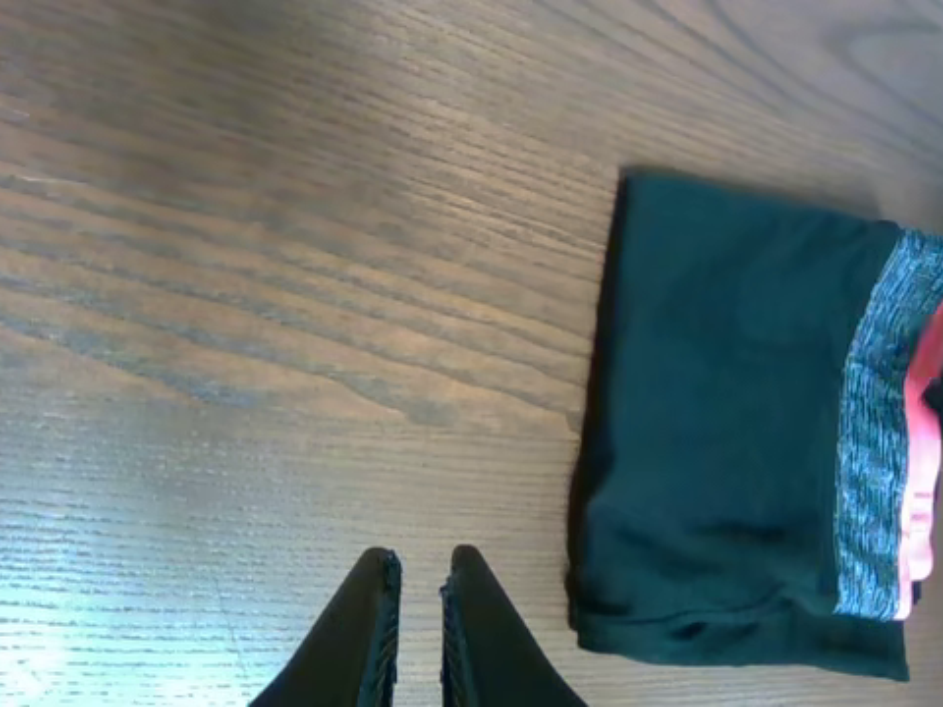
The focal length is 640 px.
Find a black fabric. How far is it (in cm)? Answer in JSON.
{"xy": [741, 275], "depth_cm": 33.2}
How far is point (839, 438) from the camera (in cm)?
34.9
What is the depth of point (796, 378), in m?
0.344
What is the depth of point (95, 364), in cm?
22.1
